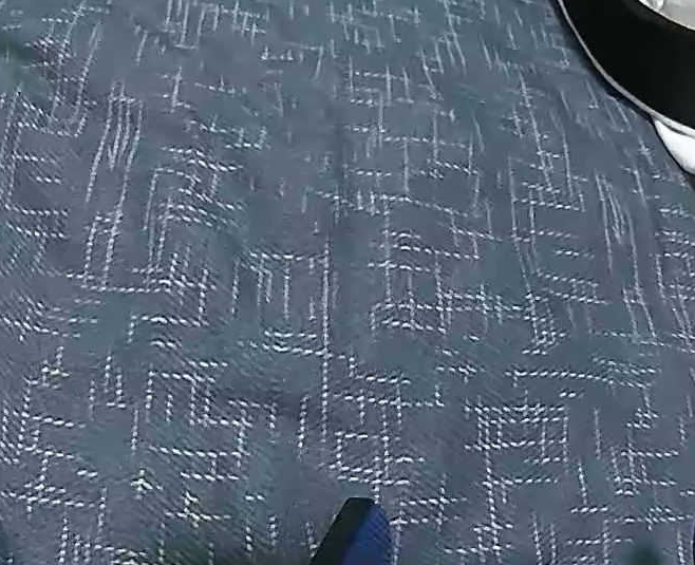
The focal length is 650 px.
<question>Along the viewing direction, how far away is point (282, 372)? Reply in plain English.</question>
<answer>Around 0.133 m.</answer>
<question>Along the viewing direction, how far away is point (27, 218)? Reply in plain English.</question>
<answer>Around 0.138 m.</answer>
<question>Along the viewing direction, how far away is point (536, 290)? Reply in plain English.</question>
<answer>Around 0.154 m.</answer>
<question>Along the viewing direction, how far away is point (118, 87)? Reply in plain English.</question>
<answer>Around 0.159 m.</answer>
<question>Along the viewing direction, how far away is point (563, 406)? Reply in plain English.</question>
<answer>Around 0.141 m.</answer>
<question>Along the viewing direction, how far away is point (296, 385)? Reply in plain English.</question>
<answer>Around 0.132 m.</answer>
